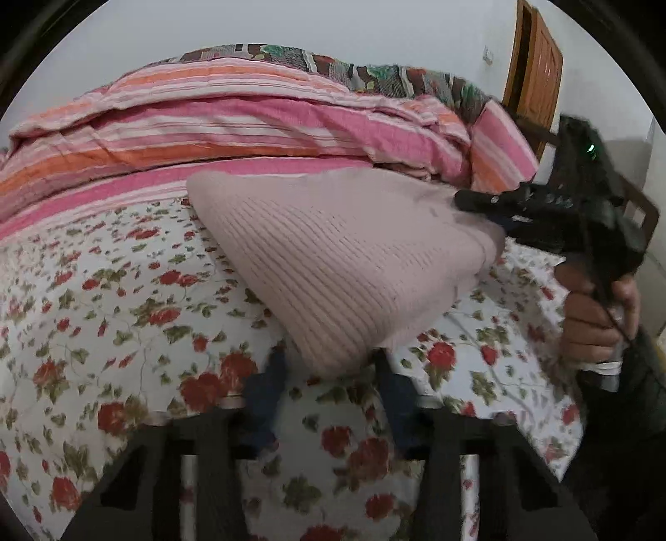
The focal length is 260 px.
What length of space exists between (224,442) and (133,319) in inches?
4.58

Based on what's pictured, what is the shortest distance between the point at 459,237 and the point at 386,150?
1.240 feet

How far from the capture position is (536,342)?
0.545ft

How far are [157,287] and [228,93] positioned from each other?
1.109 feet

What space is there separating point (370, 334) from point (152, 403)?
0.108 metres

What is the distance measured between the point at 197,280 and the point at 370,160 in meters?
0.445

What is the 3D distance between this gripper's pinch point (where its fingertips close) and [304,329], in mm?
26

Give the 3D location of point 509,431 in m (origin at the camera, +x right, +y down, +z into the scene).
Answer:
(0.059, 0.046, 0.058)

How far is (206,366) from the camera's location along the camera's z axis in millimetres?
113

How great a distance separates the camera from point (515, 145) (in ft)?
1.415

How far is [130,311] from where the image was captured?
0.130 meters

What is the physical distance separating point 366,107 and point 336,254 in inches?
18.12

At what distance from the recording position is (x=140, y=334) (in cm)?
11.8

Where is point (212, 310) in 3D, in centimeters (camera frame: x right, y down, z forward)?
(-7.1, 1.3, 14.5)

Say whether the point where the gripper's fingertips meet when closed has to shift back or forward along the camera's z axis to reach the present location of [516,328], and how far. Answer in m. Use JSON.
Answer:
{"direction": "forward", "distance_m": 0.041}

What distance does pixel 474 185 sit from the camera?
0.546m

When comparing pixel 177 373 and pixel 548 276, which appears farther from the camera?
pixel 548 276

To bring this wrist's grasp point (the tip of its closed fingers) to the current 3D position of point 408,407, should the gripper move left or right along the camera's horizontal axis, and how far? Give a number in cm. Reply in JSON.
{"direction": "right", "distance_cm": 2.8}

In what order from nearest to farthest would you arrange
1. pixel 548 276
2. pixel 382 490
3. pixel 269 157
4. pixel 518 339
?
pixel 382 490 → pixel 518 339 → pixel 548 276 → pixel 269 157

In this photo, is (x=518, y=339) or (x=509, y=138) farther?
(x=509, y=138)

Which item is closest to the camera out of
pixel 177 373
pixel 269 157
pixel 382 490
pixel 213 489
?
pixel 213 489

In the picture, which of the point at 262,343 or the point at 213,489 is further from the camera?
the point at 262,343

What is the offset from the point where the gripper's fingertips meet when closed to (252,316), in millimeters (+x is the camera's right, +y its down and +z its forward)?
(-45, -19, 15)

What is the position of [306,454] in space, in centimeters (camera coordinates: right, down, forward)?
(-1.0, 7.1, 9.2)

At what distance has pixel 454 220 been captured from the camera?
180 mm

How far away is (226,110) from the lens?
30.7 cm

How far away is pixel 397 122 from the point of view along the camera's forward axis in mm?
444
